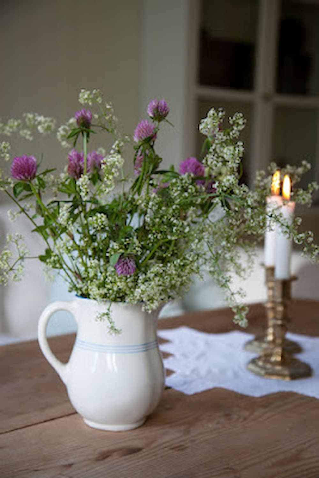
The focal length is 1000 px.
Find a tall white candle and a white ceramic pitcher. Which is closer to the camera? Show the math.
Tall white candle: pixel (283, 237), depth ≈ 129.5 cm
White ceramic pitcher: pixel (109, 363), depth ≈ 107.4 cm
Compare the depths: 107.4 < 129.5
Closer to the camera: white ceramic pitcher
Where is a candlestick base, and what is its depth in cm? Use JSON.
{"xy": [279, 367], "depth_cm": 129.0}
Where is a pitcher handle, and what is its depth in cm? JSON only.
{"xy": [43, 337], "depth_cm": 110.5}
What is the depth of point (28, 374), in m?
1.277
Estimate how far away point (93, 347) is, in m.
1.081
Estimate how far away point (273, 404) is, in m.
1.188
